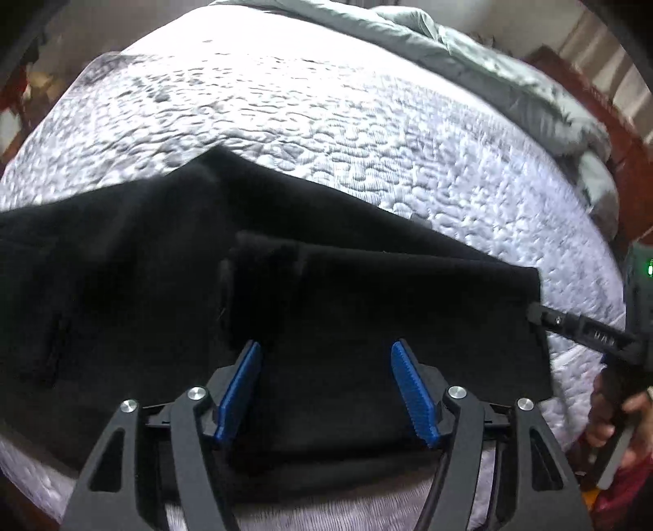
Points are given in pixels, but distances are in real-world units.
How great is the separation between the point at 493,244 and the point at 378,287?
0.18 metres

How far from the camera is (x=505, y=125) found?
49.9 centimetres

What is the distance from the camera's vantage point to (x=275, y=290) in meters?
0.13

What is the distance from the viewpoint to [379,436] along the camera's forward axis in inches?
4.60

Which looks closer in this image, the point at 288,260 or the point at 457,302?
the point at 288,260

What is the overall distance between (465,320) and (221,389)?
161mm

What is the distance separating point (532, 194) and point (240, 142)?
1.612 ft

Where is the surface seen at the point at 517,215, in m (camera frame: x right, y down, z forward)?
(0.277, -0.090, 0.276)

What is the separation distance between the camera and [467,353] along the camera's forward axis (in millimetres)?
152

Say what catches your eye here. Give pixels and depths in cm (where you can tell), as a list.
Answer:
- bed (326,135): 23.6 cm
- rumpled grey duvet (509,69)

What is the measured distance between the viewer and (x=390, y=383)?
0.13 meters

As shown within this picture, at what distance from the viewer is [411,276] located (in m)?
0.15

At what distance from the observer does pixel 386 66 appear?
46.9 centimetres

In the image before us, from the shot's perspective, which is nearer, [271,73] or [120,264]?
[120,264]

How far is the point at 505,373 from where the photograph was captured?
0.500 ft

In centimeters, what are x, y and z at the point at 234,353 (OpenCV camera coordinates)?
(-4.6, 3.8, 11.7)

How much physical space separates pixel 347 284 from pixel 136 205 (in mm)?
141

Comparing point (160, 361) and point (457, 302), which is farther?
point (457, 302)
